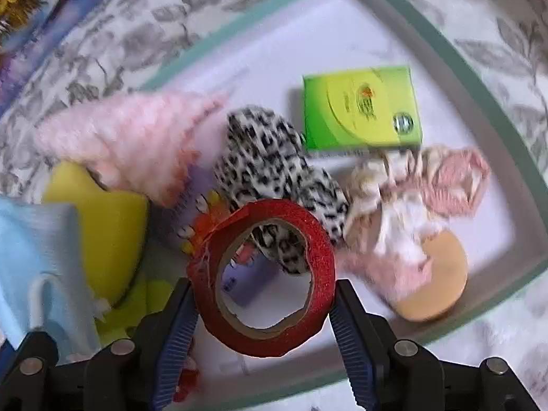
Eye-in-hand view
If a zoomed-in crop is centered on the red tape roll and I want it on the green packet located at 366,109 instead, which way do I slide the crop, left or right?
right
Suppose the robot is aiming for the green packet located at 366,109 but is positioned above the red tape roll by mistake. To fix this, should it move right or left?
right
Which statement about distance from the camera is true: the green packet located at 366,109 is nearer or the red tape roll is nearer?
the red tape roll is nearer
